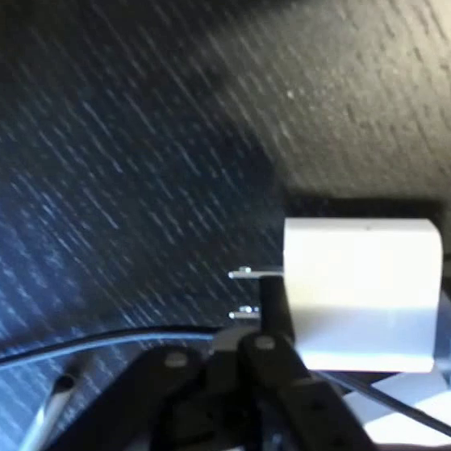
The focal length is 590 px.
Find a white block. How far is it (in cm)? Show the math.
Location: (364, 256)
Endpoints: (285, 293), (438, 296)
Span in the image = √((438 - 285)² + (296 - 293)²) = 153 px
True span ≈ 4.1 cm
Distance = focal length · true span / span in the image = 590 · 4.1 / 153 = 15.8 cm
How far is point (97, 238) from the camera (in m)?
0.192
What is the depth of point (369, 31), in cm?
16.4
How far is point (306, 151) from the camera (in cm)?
17.8
